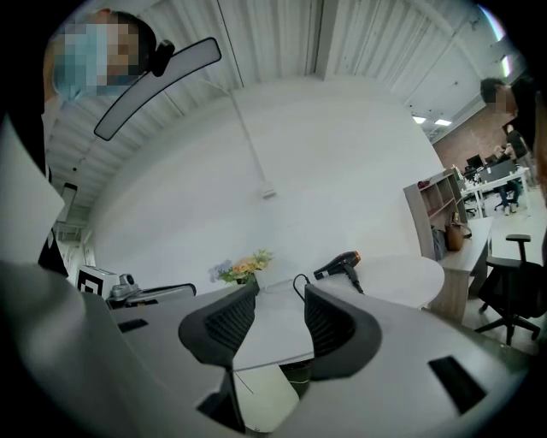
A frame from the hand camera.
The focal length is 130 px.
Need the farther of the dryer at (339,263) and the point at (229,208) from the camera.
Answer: point at (229,208)
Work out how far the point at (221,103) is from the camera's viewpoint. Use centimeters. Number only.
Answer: 101.5
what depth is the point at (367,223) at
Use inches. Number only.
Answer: 30.6
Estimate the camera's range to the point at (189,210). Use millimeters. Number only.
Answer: 861
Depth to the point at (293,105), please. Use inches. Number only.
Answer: 37.4
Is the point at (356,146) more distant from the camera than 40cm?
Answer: yes
